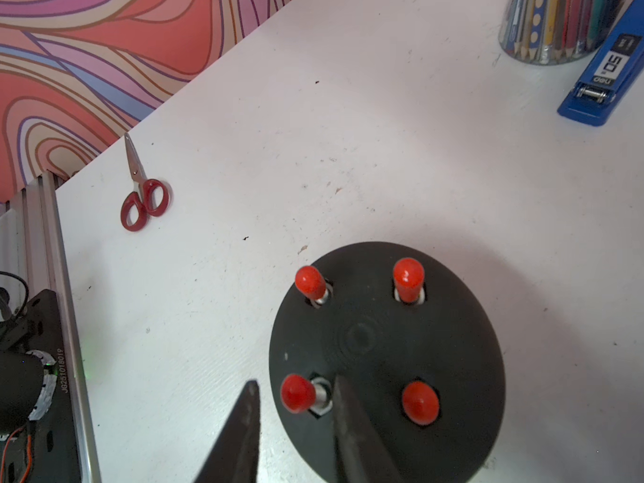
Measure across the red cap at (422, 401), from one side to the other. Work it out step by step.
Real size ~ 1.1 cm
Opposite edges: (408, 416), (433, 390)
Size in pixels = sqrt((433 - 408)**2 + (416 - 390)**2) = 36 px
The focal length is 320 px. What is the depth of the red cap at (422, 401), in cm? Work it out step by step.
Distance from the camera = focal length * real size / size in pixels = 320 * 1.1 / 36 = 9.8 cm
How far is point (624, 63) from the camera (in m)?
0.236
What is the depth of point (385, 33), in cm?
38.9
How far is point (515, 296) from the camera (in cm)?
22.4
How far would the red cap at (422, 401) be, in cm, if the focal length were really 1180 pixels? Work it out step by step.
Distance from the camera = focal length * real size / size in pixels = 1180 * 1.1 / 36 = 36.1 cm
